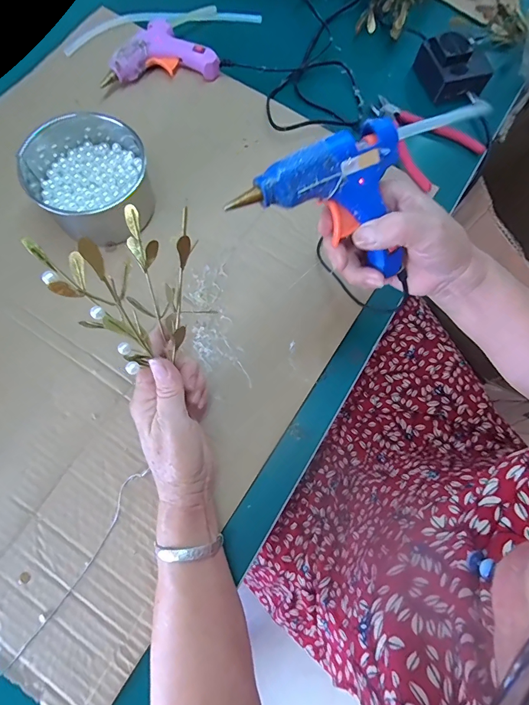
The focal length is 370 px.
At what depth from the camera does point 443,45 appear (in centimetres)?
49.0

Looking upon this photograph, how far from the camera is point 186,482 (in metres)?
0.288

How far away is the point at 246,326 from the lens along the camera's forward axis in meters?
0.394

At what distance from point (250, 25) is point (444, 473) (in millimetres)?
677

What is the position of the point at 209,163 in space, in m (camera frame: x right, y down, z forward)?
(-0.068, -0.236, 0.463)

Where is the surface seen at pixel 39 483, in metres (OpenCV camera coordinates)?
(-0.207, 0.121, 0.340)

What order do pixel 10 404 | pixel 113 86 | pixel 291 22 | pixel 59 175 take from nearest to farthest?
1. pixel 10 404
2. pixel 59 175
3. pixel 113 86
4. pixel 291 22

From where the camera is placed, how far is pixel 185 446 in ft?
0.918

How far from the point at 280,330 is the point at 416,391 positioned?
0.865ft

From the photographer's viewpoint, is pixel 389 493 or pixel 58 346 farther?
pixel 389 493

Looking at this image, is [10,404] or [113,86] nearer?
[10,404]

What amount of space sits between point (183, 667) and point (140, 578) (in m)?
0.086

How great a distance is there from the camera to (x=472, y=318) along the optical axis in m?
0.327

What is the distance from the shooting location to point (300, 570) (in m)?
0.457

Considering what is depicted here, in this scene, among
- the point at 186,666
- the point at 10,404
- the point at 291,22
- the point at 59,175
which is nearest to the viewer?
the point at 186,666

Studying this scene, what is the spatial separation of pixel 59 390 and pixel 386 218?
1.098 ft

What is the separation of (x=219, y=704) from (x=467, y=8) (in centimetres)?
93.1

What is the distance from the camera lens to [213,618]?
0.285 meters

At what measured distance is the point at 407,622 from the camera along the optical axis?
0.231 meters

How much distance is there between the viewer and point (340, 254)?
278 millimetres

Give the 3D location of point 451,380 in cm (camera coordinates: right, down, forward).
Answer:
(26.8, 4.0, 52.9)

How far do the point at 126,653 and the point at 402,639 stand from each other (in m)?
0.231

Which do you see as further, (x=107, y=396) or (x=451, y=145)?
(x=451, y=145)
